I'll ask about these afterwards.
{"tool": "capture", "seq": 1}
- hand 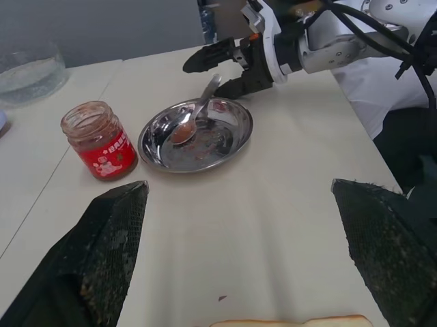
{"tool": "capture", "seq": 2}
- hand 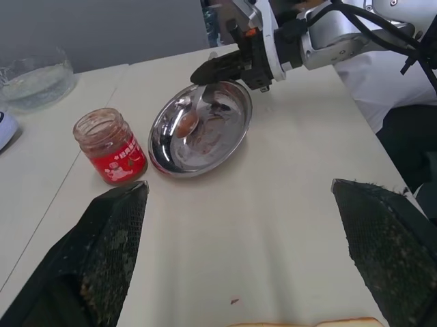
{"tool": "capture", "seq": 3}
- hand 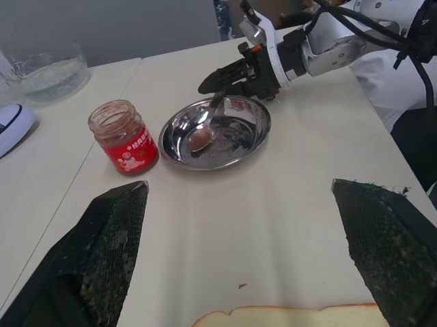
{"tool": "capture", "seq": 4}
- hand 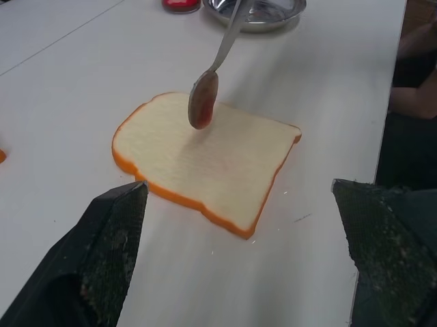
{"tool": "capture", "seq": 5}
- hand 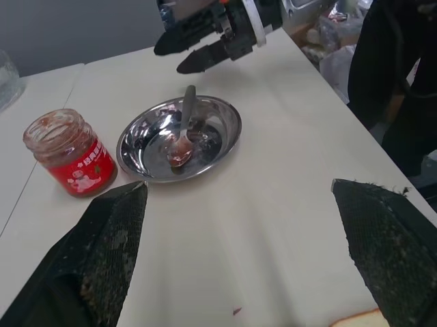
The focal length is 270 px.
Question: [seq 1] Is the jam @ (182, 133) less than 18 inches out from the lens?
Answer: Yes.

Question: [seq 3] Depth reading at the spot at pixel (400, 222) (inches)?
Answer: 2.6 inches.

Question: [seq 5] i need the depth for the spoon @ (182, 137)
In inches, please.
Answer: 12.4 inches.

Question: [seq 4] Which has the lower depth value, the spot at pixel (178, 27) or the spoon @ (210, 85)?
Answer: The spoon @ (210, 85).

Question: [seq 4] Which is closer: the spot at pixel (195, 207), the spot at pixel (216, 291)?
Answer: The spot at pixel (216, 291).

